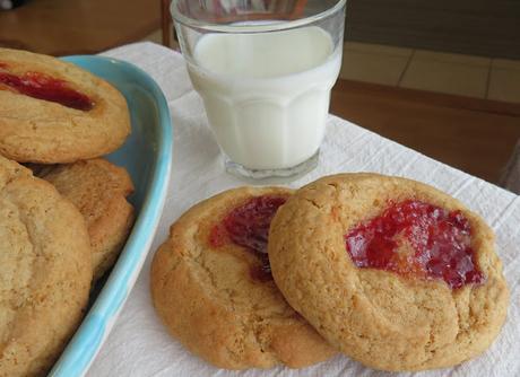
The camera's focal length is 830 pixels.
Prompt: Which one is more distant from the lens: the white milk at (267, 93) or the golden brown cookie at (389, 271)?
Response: The white milk.

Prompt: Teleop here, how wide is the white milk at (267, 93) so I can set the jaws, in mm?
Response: About 65 millimeters.

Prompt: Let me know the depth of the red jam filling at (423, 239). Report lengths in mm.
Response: About 299 millimeters.

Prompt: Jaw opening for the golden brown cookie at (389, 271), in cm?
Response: About 8.7 centimeters.

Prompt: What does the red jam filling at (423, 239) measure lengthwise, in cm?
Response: About 4.6 centimeters.

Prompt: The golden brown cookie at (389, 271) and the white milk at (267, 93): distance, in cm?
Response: About 10.7 centimeters.

